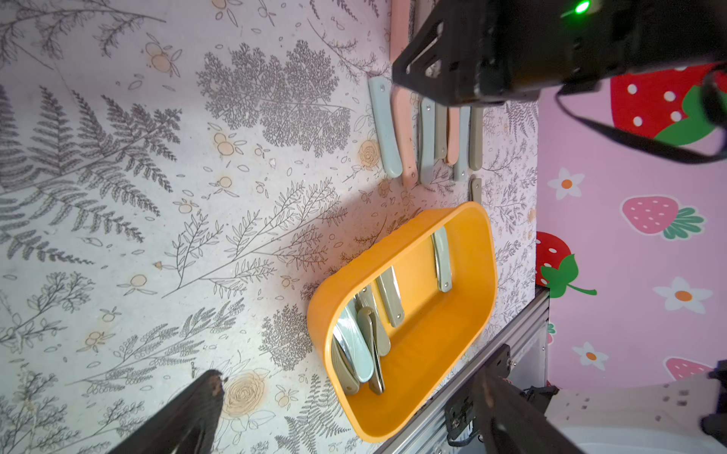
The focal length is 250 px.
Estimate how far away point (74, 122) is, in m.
0.15
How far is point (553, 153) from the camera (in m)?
0.53
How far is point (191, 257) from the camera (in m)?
0.20
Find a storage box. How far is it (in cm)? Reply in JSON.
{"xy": [445, 319], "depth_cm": 34.7}
